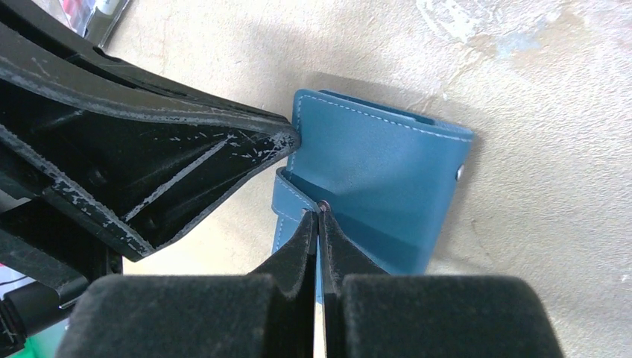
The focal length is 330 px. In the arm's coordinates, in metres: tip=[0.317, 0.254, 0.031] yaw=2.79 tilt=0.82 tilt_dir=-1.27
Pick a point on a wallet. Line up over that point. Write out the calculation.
Wallet: pixel (375, 162)
Spot straight below the gripper: (342, 203)
Error right in the picture ≈ 0.025 m
Error up in the picture ≈ 0.027 m
Picture right, in the arm's axes = (cos(yaw), sin(yaw)) = (cos(2.79), sin(2.79)) = (-0.939, 0.344)
Picture up, in the arm's axes = (-sin(yaw), cos(yaw)) = (-0.344, -0.939)
Move = error right × picture right + error up × picture up = 0.025 × (-0.939, 0.344) + 0.027 × (-0.344, -0.939) = (-0.033, -0.017) m
Goal = tip + move = (0.317, 0.254) + (-0.033, -0.017) = (0.284, 0.237) m
Distance to move = √((-0.033)² + (-0.017)²) = 0.037 m
Lined up before the move (within 0.02 m)? 0.037 ≥ 0.02, so no
